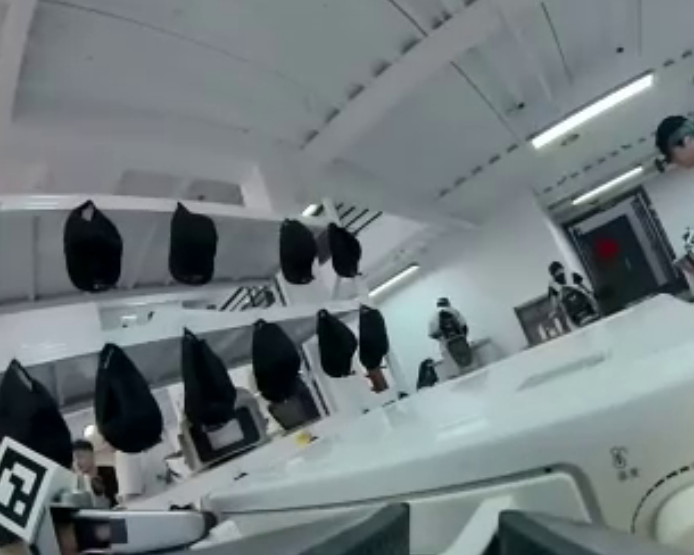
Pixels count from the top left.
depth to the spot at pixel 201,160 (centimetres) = 212
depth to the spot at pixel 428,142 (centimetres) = 307
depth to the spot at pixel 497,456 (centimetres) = 10
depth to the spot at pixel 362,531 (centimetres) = 8
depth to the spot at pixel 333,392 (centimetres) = 183
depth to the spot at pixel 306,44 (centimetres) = 186
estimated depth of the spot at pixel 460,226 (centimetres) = 440
